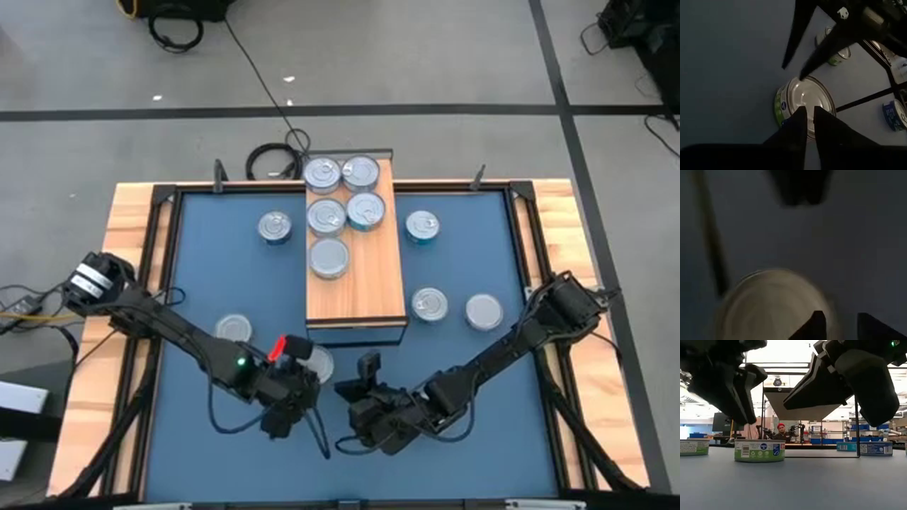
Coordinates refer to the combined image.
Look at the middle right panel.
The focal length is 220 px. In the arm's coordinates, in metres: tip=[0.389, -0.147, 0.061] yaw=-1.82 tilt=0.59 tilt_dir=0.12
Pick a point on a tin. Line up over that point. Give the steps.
Tin: at (764, 321)
Spot straight below the gripper: (856, 325)
Gap right in the picture ≈ -0.072 m
Gap up in the picture ≈ 0.003 m
Picture right, in the arm's axes = (cos(yaw), sin(yaw)) = (cos(-1.82), sin(-1.82)) = (-0.247, -0.969)
Picture up, in the arm's axes = (-sin(yaw), cos(yaw)) = (0.969, -0.247)
Move = gap right * picture right + gap up * picture up = -0.072 * (-0.247, -0.969) + 0.003 * (0.969, -0.247) = (0.021, 0.069) m
Target = tip + move = (0.389, -0.147) + (0.021, 0.069) = (0.410, -0.078) m
Length of the move = sqrt(0.021^2 + 0.069^2) = 0.072 m
Lined up before moving (within 0.02 m)? 0.072 >= 0.02, so no
